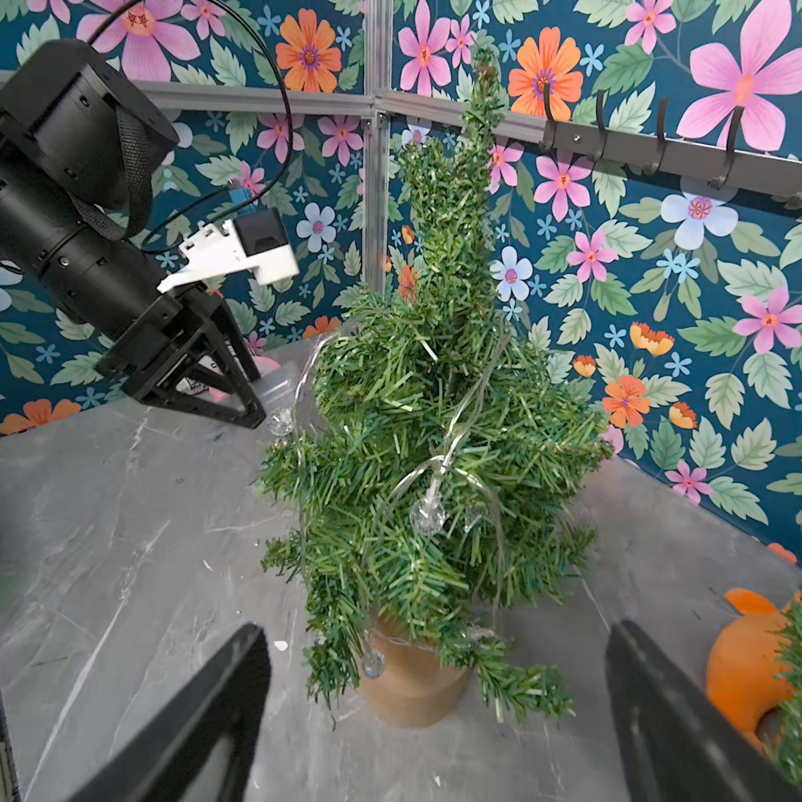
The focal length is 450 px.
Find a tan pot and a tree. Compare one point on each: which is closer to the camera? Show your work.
Tan pot: pixel (412, 694), depth ≈ 36.7 cm
Tree: pixel (442, 466), depth ≈ 21.6 cm
Depths: 21.6 < 36.7
Closer: tree
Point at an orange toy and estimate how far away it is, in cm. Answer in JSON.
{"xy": [750, 689], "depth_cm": 39.2}
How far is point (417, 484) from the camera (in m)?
0.231
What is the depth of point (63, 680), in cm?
39.8
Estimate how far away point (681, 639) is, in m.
0.473
